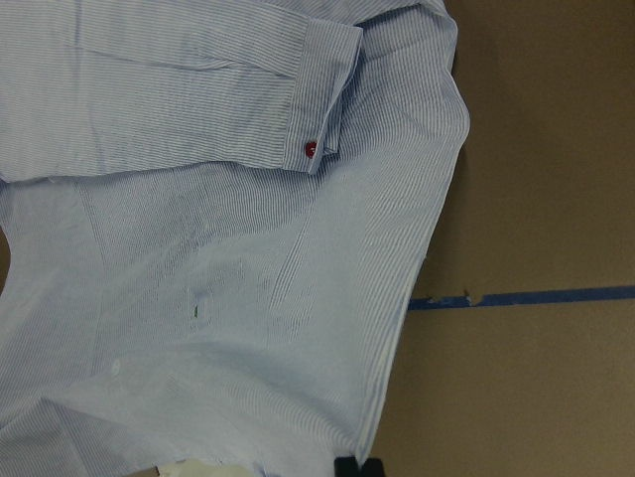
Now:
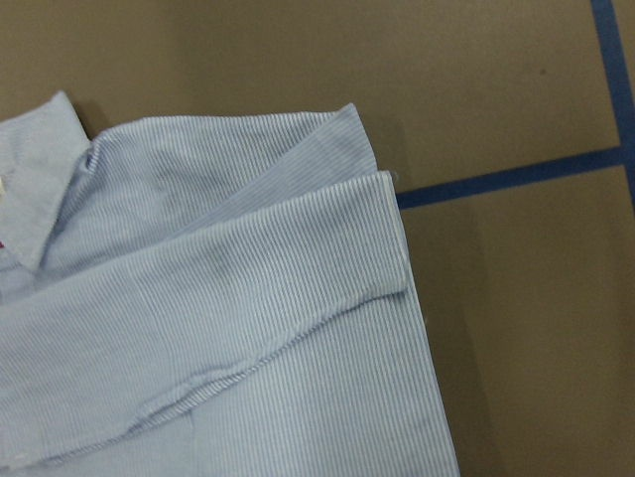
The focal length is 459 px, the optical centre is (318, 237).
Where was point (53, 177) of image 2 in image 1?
out of view
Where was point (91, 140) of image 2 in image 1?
out of view
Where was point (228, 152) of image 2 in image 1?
out of view
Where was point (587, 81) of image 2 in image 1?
out of view
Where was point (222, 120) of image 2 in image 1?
out of view
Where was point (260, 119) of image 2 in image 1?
out of view
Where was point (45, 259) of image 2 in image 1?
out of view
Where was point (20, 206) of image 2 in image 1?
out of view
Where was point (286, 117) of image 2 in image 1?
out of view
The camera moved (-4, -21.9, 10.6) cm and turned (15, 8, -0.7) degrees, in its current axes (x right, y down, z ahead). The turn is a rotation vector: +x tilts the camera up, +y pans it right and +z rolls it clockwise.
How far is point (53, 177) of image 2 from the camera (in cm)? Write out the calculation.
Match in image 1: out of view, so can't triangulate
Estimated depth ≈ 29.7 cm
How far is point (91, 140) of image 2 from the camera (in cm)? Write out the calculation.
Match in image 1: out of view, so can't triangulate
Estimated depth ≈ 30.2 cm
